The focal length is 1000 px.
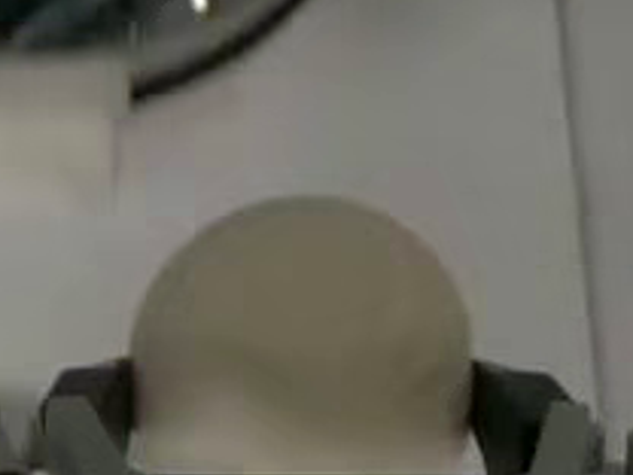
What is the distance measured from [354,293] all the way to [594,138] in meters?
0.369

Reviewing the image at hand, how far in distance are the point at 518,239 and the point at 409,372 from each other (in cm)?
33.2

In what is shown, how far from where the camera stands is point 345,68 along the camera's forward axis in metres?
0.532

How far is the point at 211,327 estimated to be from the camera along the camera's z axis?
226 mm

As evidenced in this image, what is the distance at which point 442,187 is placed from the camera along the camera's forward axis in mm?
537

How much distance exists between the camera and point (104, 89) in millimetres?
292

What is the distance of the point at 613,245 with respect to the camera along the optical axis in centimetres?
55.3

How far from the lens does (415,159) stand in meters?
0.535

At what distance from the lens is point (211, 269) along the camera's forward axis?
0.229 meters

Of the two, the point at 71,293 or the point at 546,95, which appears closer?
the point at 71,293

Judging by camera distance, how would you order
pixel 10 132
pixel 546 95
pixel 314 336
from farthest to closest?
pixel 546 95, pixel 10 132, pixel 314 336

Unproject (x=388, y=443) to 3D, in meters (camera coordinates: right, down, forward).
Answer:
(0.015, 0.044, 0.223)

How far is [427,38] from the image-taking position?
548mm

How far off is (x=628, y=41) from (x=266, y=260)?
413mm

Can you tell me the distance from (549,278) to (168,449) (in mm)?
359

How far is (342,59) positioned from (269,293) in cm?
32.4

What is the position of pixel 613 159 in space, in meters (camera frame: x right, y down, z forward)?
(0.163, -0.044, 0.560)

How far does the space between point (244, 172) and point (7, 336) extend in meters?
0.142

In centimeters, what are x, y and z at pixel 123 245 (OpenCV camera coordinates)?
(-9.5, 0.3, 48.7)

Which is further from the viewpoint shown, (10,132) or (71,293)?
(71,293)

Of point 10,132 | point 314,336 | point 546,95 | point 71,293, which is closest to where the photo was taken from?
point 314,336

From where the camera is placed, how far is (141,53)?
30.6 centimetres

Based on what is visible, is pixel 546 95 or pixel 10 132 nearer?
pixel 10 132
